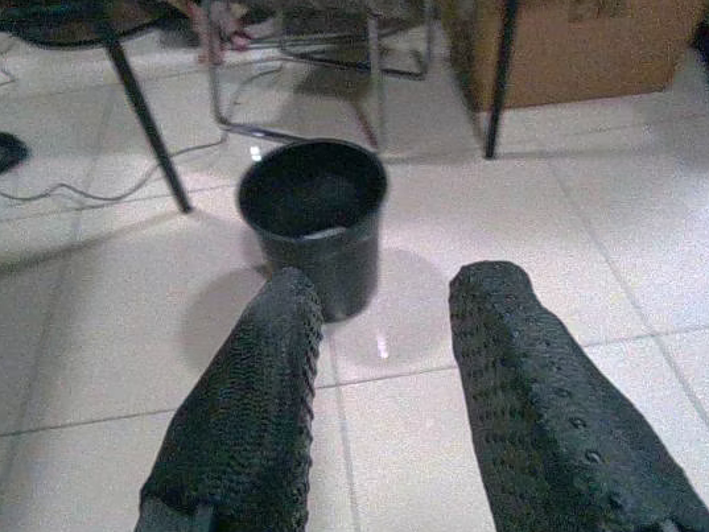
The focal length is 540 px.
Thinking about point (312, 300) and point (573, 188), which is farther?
point (573, 188)

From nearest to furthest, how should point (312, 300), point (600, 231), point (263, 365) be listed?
point (263, 365) → point (312, 300) → point (600, 231)

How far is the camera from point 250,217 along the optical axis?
88.2 cm

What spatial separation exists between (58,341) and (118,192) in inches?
15.88

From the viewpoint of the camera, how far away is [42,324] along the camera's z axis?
103.9 centimetres

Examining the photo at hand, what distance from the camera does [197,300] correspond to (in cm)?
104.5

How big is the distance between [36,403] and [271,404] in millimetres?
1055

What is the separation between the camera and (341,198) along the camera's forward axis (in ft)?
3.319

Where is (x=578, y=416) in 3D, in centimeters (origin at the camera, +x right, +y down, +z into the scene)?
(2.4, 1.6, 5.9)

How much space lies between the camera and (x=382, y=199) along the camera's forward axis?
0.840 meters

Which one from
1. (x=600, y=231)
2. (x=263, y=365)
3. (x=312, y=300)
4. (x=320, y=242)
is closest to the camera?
(x=263, y=365)

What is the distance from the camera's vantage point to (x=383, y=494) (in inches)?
32.02

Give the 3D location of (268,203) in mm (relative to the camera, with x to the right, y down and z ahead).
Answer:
(-155, -112, 971)

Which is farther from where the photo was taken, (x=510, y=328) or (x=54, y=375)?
(x=54, y=375)

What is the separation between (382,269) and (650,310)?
48.0 cm

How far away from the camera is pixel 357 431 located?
0.875 metres

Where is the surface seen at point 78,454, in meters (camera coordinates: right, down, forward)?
(-0.452, 0.309, 0.880)

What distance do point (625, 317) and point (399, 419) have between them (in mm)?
438

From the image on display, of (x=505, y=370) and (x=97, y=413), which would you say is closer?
(x=505, y=370)

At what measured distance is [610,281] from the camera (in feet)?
3.303

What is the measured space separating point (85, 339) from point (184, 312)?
0.190 meters

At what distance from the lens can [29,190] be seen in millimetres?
1291

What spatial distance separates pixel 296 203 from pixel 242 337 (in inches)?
37.45
